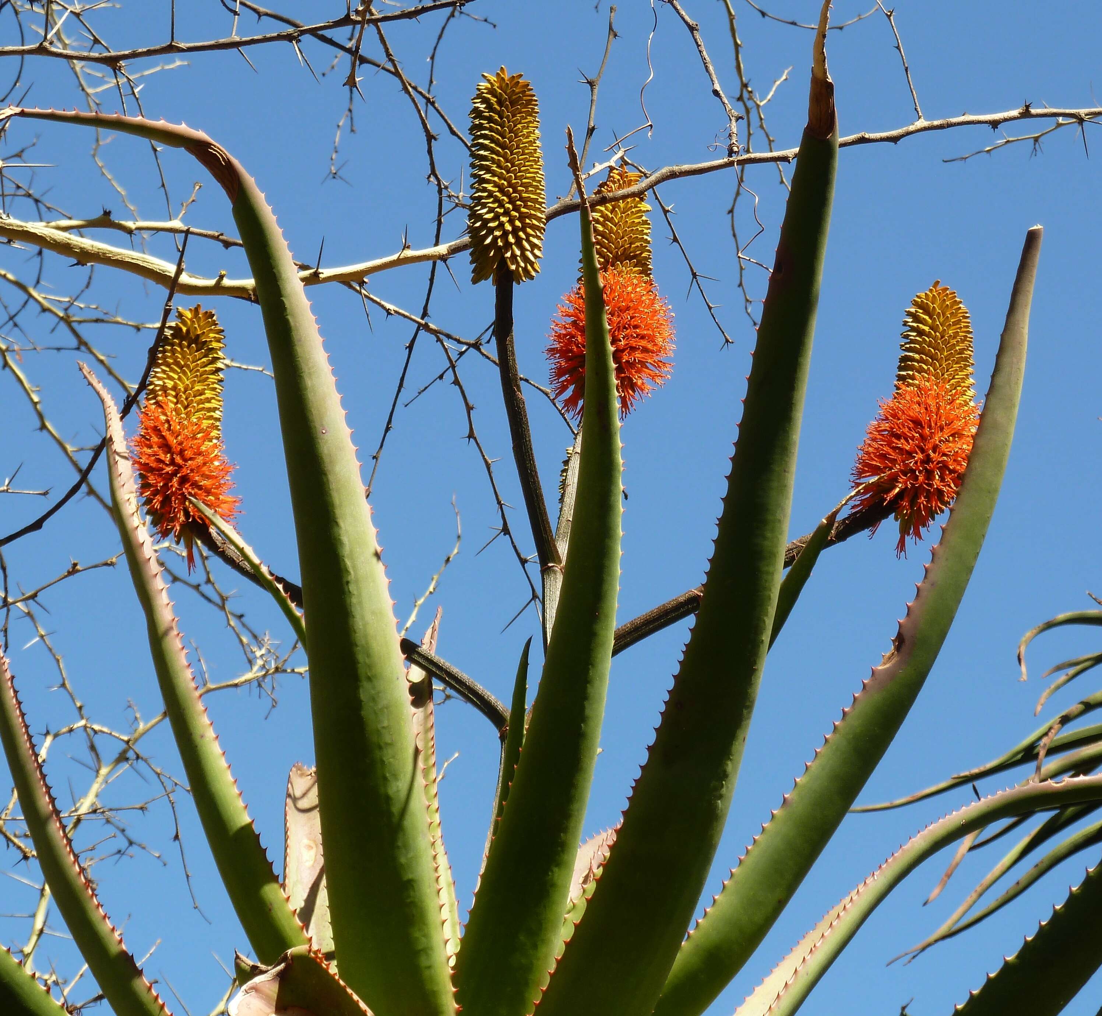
the flower spike seen at 923,419 actual length (centimeters) = 20.2
range the green succulent leaf seen at 195,722 to the flower spike seen at 923,419 (centimeters) = 57.2
required jaw opening for the flower spike seen at 923,419 (centimeters) = 7.2
closest to lens, the flower spike seen at 923,419 or the green succulent leaf seen at 195,722 = green succulent leaf
